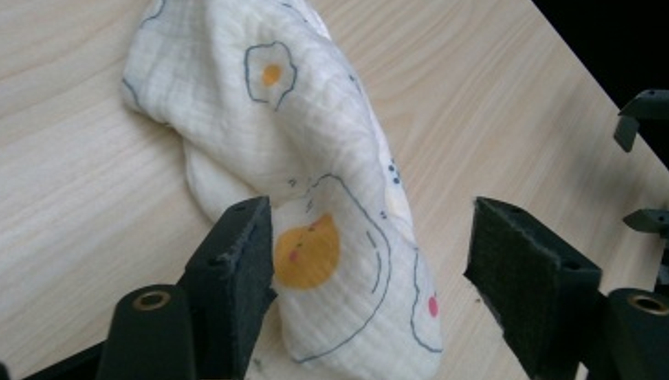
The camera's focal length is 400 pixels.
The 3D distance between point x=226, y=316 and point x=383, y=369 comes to ninety-five millimetres.
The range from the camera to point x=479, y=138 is two hundred seventy-nine millimetres.
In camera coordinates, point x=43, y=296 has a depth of one hundred forty-six millimetres.
